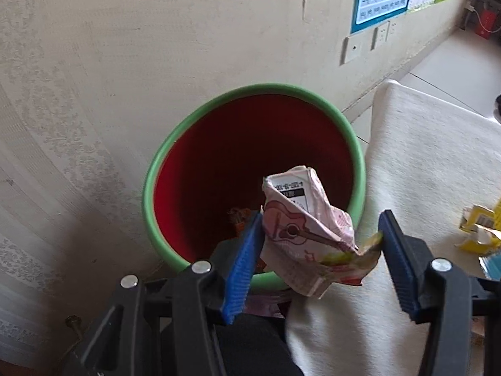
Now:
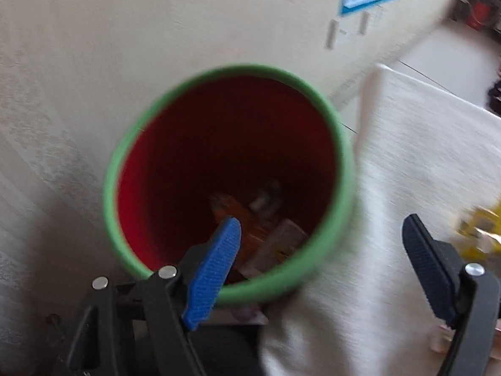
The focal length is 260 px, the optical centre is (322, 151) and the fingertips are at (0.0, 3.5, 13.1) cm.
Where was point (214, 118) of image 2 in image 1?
[239, 132]
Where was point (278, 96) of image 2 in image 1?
[298, 112]
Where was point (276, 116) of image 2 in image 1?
[296, 129]
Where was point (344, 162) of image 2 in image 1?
[357, 168]
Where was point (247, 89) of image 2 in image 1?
[269, 106]
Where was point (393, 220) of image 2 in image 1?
[402, 218]
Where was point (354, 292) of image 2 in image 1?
[368, 279]
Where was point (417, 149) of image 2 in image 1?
[423, 156]
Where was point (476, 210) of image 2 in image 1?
[474, 208]
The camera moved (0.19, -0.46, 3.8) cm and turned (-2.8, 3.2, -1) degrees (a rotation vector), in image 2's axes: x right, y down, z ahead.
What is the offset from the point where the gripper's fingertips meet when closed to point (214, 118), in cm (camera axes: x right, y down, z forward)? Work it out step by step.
Same point in image 1: (239, 132)
Lens distortion: too large to triangulate
Estimated depth: about 30.3 cm
Right of the camera: about -13.5 cm
Down from the camera: about -4.1 cm
Offset = (right, down, depth) - fingertips = (-13.5, -4.1, 30.3) - (0.0, 3.5, 13.1) = (-13.5, -7.6, 17.2) cm
Is that point where the fingertips would close? no
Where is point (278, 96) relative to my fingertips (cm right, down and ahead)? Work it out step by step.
Same point in image 1: (298, 112)
Lens distortion: small
Corrected for the turn = (298, 112) rotated by (2.8, -3.2, 1) degrees = (284, 98)
Disparity in x = 284 - 278 = 6 px, too small to triangulate
Estimated depth: about 27.4 cm
Right of the camera: about -4.8 cm
Down from the camera: about -5.9 cm
Offset = (right, down, depth) - fingertips = (-4.8, -5.9, 27.4) - (0.0, 3.5, 13.1) = (-4.8, -9.4, 14.3) cm
Is that point where the fingertips would close? no
